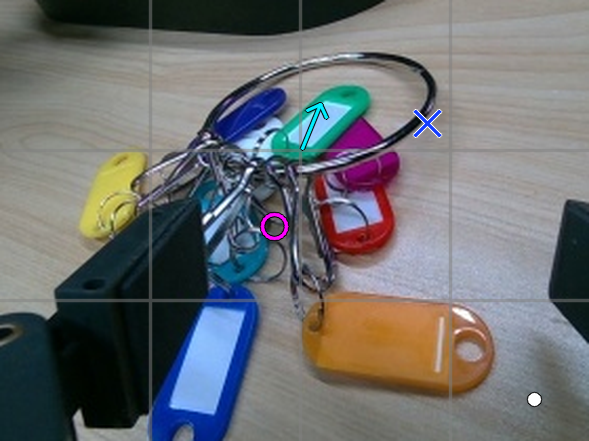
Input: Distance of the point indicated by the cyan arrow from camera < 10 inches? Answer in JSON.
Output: {"estimate": true}
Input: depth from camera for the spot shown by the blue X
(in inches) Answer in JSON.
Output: {"estimate_in": 6.3}
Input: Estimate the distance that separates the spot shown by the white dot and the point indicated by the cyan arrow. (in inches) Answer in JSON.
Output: {"estimate_in": 4.8}
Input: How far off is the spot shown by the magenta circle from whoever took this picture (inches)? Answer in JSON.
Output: {"estimate_in": 6.0}
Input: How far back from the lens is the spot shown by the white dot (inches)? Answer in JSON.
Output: {"estimate_in": 3.9}
